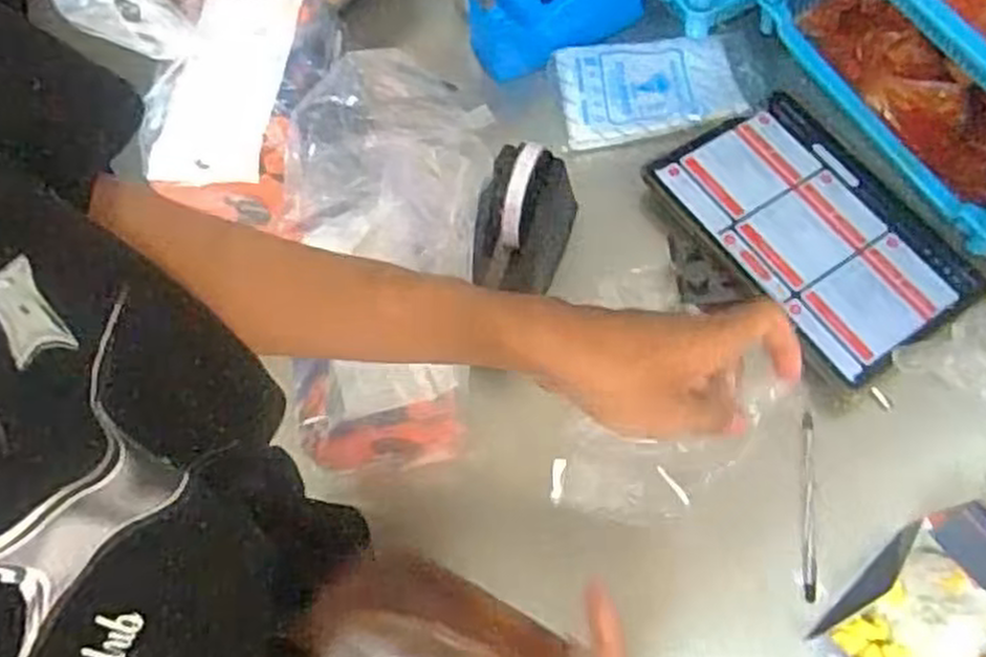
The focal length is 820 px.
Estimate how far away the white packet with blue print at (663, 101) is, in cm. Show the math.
Edge pixels: (560, 103), (732, 69)
Real size ≈ 15.5 cm
Apparent size = √((732 - 560)² + (103 - 69)²) = 175 px
Distance from the camera = focal length · real size / apparent size = 820 · 15.5 / 175 = 72.6 cm
